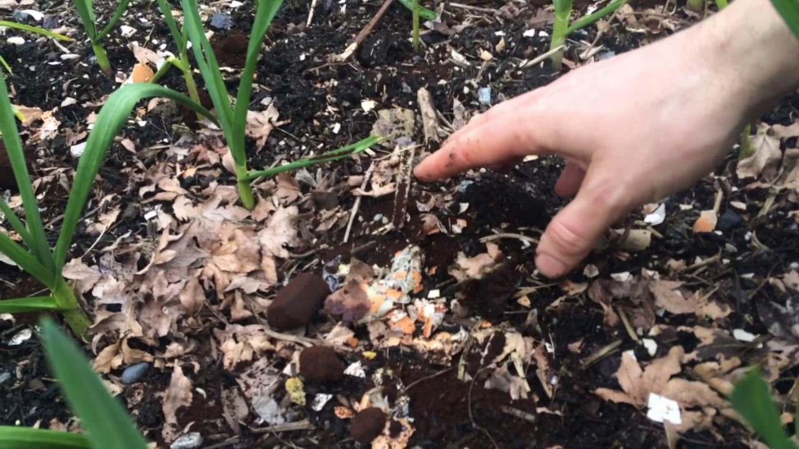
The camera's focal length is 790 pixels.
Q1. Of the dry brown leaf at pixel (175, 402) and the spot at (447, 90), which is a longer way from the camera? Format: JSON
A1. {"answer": "spot at (447, 90)"}

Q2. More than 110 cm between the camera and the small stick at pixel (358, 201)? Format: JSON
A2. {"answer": false}

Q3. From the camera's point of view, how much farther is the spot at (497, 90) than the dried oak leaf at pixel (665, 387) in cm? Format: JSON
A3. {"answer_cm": 15.8}

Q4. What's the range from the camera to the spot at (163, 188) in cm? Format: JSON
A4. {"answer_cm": 53.4}

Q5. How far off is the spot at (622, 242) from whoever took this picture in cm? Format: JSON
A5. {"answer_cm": 46.8}

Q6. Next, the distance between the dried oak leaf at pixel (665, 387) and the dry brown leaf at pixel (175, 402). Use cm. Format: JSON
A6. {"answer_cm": 26.2}

